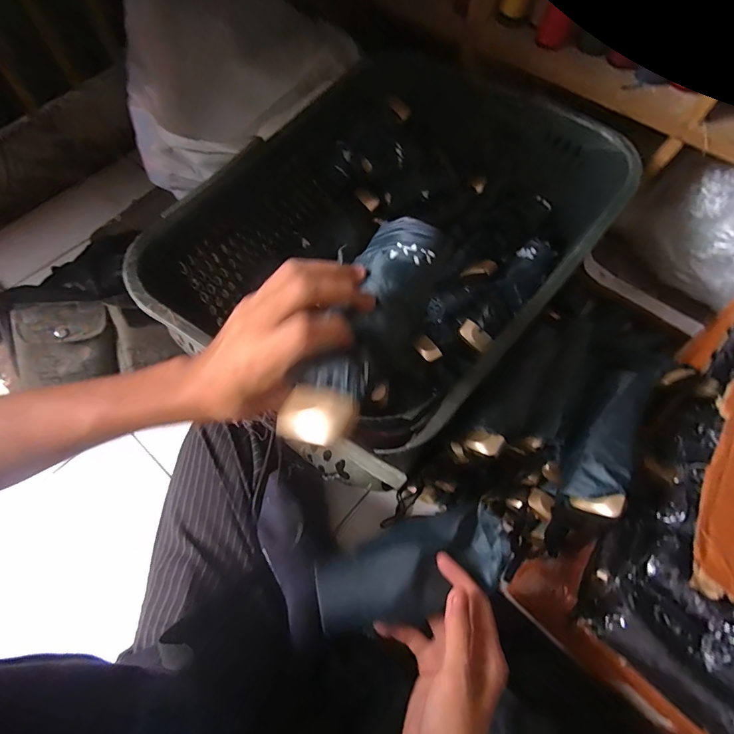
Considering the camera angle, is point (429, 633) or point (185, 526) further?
point (185, 526)

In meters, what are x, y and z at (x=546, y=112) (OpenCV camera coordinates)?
(0.240, -0.341, 0.539)

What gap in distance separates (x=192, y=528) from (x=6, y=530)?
0.342m

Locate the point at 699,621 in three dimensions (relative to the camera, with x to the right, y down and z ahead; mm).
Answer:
(327, 250, 396)

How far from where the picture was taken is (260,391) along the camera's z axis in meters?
0.254

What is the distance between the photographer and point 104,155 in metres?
0.887

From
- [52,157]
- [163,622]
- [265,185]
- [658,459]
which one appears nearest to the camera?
[163,622]

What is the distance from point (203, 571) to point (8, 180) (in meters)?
0.702

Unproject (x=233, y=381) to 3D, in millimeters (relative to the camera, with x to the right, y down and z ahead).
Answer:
(-81, 9, 244)

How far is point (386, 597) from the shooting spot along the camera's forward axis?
1.063 feet

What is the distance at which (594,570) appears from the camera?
43.5cm

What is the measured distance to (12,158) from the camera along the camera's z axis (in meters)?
0.640

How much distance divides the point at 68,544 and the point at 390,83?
34.92 inches

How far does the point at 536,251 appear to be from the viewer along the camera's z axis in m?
0.557

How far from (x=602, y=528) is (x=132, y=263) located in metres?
0.595

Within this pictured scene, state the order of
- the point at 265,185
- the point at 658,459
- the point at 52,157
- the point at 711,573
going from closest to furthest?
the point at 711,573
the point at 658,459
the point at 265,185
the point at 52,157

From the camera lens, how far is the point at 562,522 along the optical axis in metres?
0.506

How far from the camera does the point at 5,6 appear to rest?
705 millimetres

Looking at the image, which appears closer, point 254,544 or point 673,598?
point 673,598

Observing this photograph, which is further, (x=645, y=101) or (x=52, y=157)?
(x=52, y=157)

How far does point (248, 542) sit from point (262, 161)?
502 millimetres

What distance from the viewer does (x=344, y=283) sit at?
0.234 meters

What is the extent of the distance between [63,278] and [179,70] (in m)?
0.380
